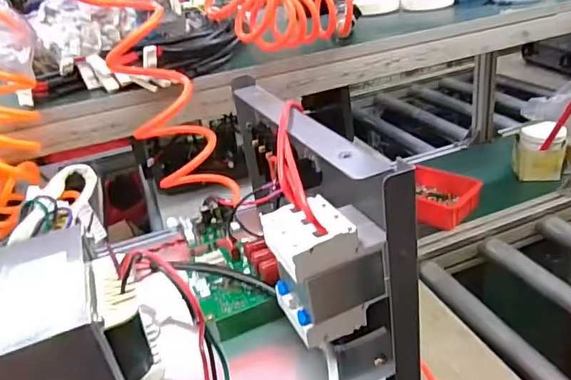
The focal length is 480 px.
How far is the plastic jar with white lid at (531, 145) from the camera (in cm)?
111.3
